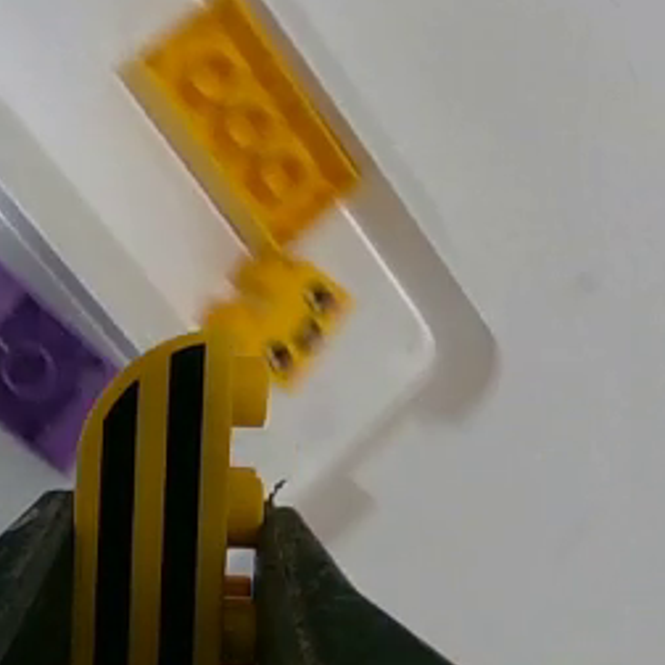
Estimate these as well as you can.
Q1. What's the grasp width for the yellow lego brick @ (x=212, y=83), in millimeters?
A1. 35

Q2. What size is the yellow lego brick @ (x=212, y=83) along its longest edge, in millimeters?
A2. 62

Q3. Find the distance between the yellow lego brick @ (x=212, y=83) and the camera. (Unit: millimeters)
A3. 271

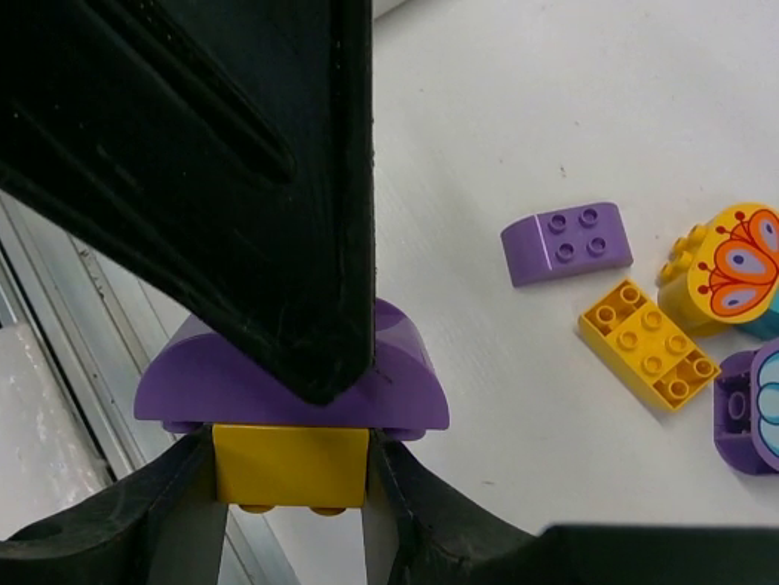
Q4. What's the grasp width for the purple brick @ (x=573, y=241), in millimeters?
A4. 34

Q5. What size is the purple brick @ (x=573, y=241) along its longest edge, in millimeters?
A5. 60

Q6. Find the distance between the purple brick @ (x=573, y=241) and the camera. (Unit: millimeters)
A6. 296

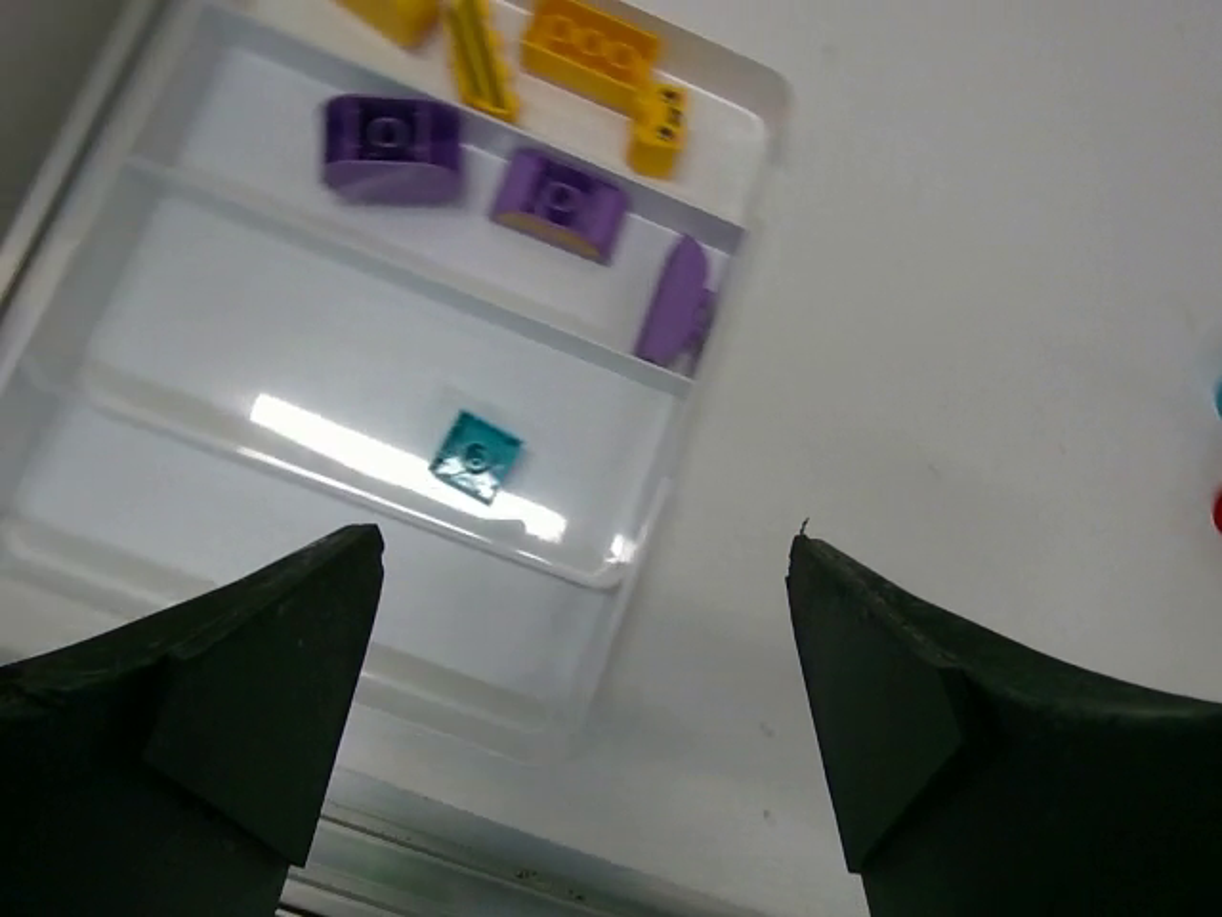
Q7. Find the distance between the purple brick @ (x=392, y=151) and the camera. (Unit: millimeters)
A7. 322

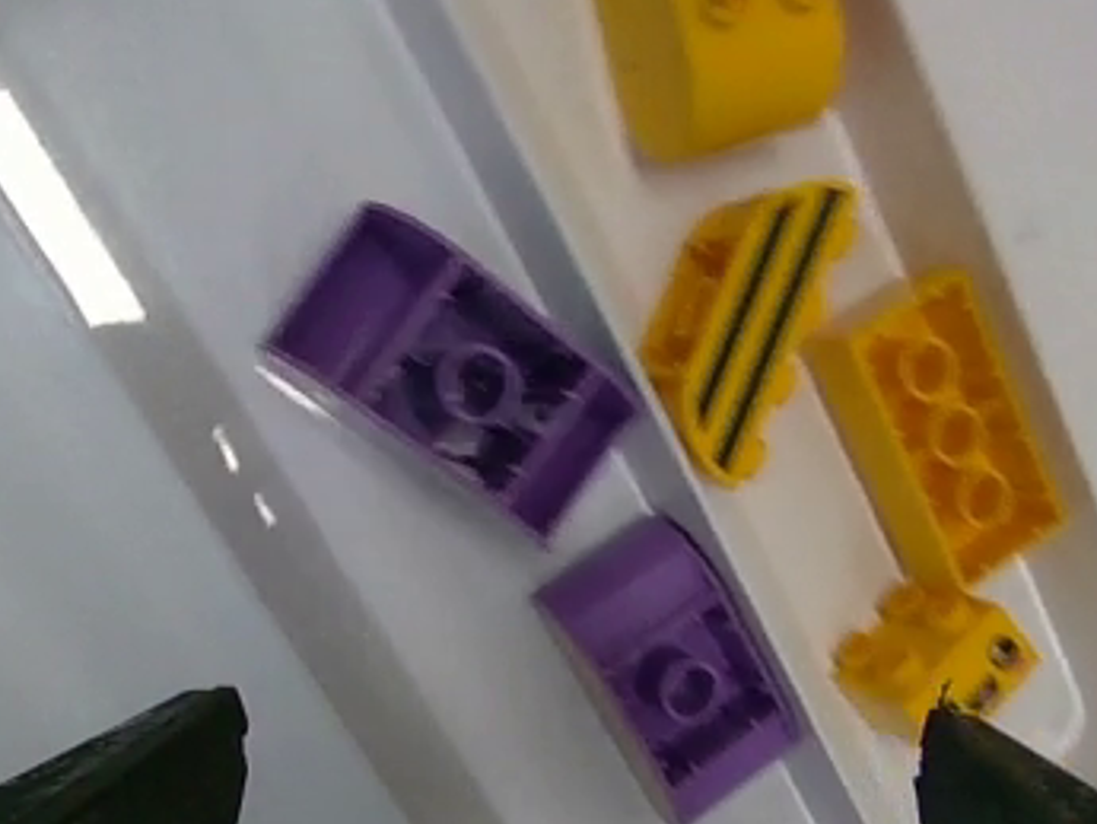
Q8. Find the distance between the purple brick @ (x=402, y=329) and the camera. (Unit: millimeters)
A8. 207

